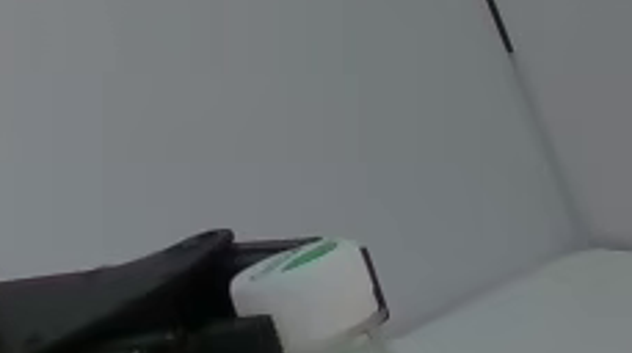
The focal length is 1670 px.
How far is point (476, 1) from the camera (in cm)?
103.1
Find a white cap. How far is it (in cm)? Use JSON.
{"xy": [316, 290], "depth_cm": 39.2}
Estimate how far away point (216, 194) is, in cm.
97.8
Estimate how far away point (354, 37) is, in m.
1.006
